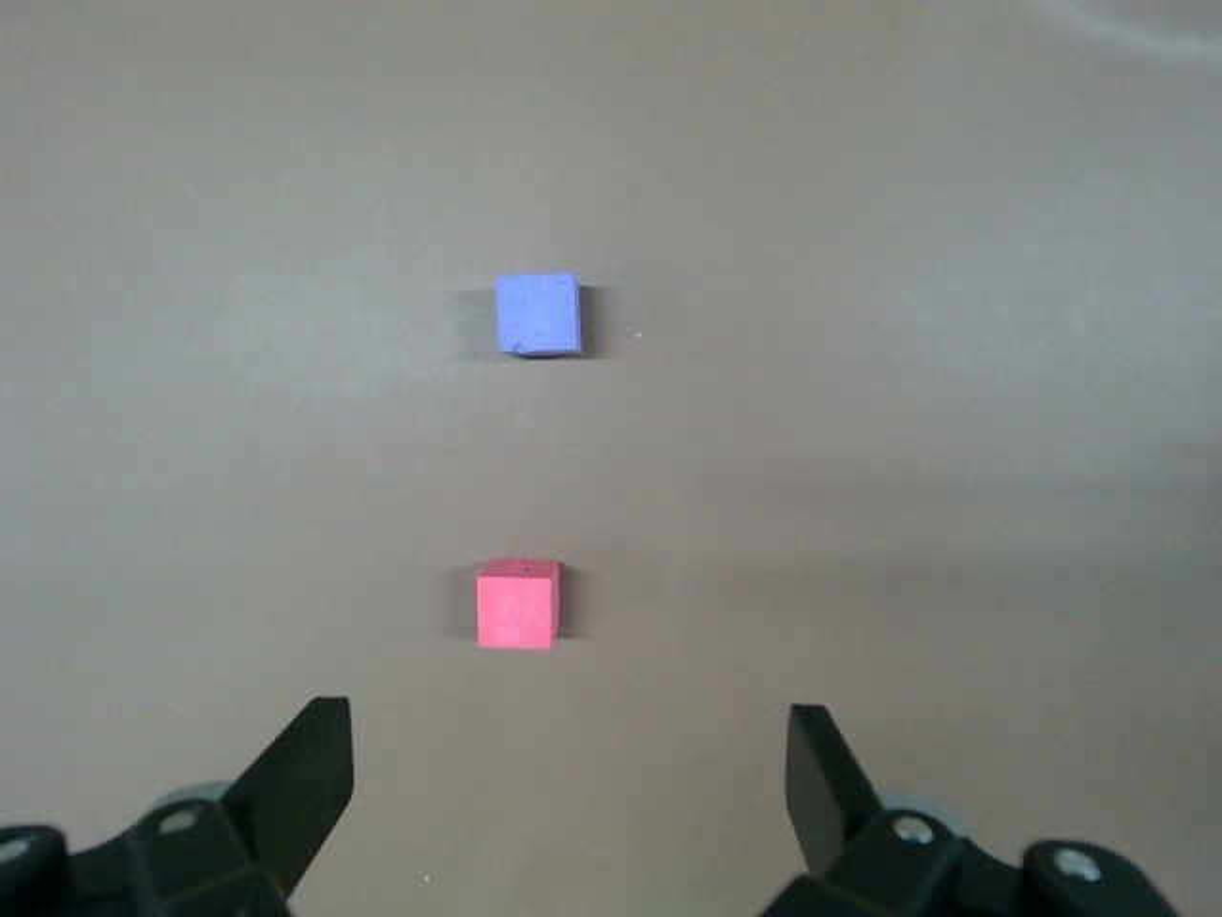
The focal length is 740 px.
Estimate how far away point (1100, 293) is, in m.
0.616
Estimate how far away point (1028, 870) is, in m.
0.098
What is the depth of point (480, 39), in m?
0.604
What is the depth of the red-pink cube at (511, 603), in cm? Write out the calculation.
Actual size: about 6.8 cm
Edges: (476, 603), (560, 603)
Size in the image = 560 - 476 = 84 px
Depth = focal length * actual size / size in the image = 740 * 6.8 / 84 = 59.9 cm
